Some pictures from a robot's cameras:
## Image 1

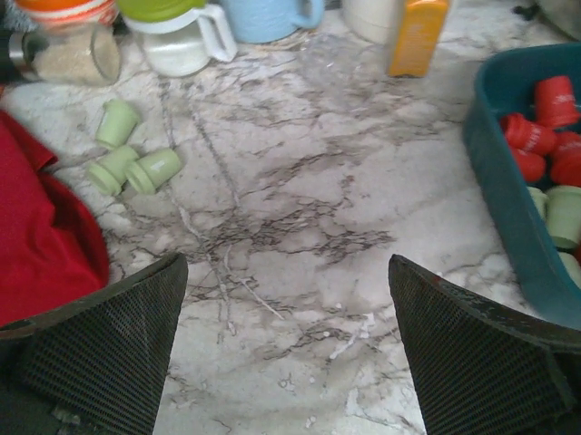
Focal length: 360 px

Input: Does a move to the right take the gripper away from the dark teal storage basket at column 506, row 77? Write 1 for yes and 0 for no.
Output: 0
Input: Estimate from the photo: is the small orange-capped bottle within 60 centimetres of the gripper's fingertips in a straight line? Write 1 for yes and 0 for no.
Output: 1
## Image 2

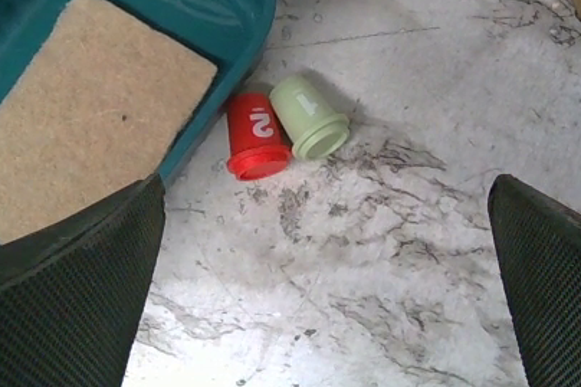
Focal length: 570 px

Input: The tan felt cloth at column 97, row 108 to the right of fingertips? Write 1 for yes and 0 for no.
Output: 0
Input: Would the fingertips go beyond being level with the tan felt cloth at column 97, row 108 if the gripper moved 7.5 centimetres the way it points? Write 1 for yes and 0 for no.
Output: 0
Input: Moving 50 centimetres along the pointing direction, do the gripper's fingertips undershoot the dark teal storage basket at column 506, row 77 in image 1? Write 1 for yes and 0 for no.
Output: 0
